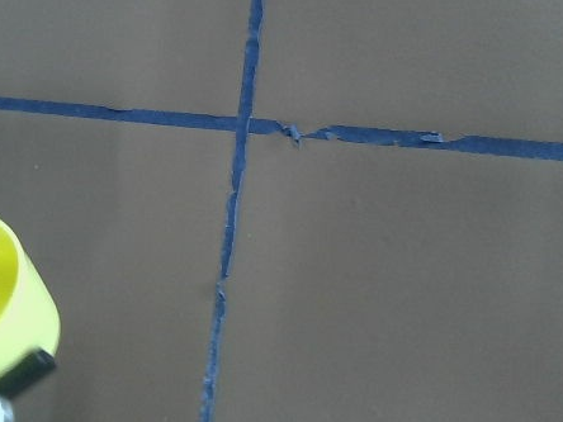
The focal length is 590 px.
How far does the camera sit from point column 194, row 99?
Maybe 400 mm.
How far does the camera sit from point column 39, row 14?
Maybe 440 mm.
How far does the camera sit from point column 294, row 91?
Maybe 380 mm.
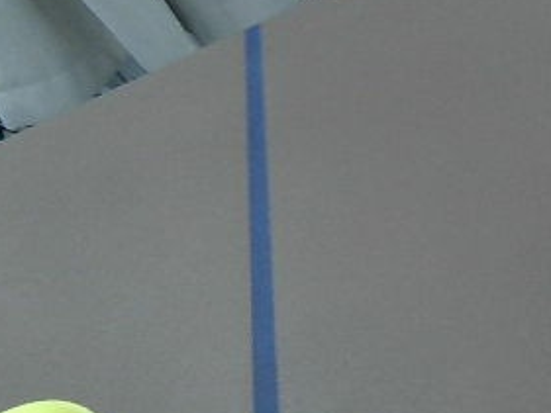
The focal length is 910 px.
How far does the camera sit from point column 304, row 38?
Maybe 448 mm.
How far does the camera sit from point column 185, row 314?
Maybe 370 mm.
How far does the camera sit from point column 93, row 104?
Maybe 507 mm.
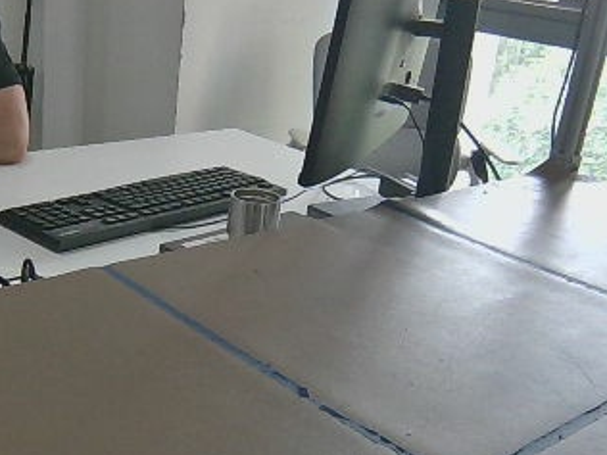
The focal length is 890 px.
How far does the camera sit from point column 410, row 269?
Maybe 900 mm.
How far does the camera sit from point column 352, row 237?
Maybe 974 mm.
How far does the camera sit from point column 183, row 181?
Maybe 1365 mm.
